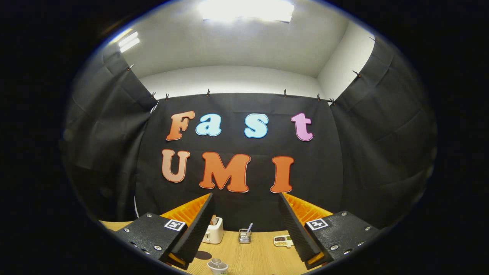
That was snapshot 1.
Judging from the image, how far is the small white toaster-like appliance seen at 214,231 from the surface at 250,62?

Roughly 2.79 m

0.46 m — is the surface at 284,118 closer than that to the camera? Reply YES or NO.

NO

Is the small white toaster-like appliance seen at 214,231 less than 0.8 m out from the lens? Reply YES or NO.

YES

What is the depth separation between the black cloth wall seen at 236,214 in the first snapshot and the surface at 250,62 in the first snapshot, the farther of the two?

Roughly 1.42 m

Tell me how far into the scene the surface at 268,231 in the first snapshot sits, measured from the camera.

Roughly 0.61 m

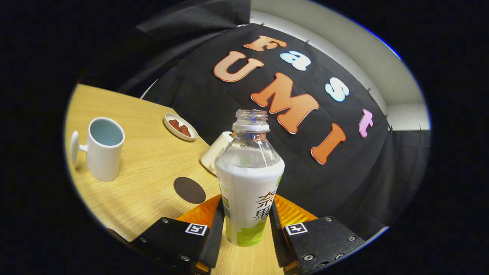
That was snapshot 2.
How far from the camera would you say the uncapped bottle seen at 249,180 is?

Roughly 0.08 m

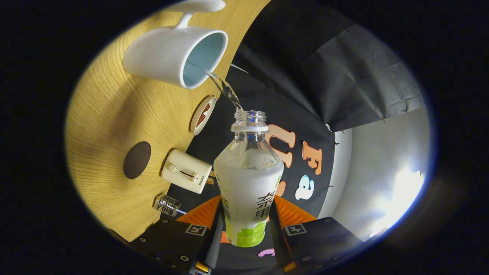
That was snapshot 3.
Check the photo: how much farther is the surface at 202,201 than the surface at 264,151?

Roughly 0.45 m

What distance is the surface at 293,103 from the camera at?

Roughly 1.07 m

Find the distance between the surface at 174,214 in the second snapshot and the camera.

Roughly 0.17 m

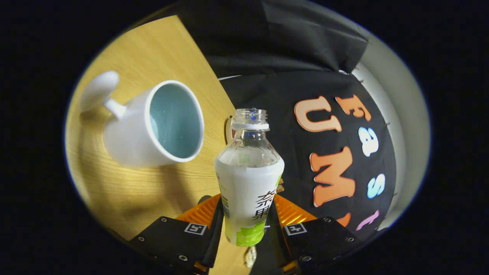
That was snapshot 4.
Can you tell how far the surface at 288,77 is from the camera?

Roughly 0.87 m

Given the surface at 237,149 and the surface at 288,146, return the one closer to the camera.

The surface at 237,149

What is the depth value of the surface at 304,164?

Roughly 0.58 m

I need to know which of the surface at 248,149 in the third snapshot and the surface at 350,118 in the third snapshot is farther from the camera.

The surface at 350,118 in the third snapshot

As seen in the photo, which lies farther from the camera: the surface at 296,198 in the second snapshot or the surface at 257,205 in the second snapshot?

The surface at 296,198 in the second snapshot

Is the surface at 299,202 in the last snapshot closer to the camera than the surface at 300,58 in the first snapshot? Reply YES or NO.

YES

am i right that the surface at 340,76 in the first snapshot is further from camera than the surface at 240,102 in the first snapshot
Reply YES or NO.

YES

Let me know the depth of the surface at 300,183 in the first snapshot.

Roughly 0.74 m

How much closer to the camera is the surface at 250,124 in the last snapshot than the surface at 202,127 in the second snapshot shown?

0.62 m

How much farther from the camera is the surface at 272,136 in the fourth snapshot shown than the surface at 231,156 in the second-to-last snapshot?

0.59 m

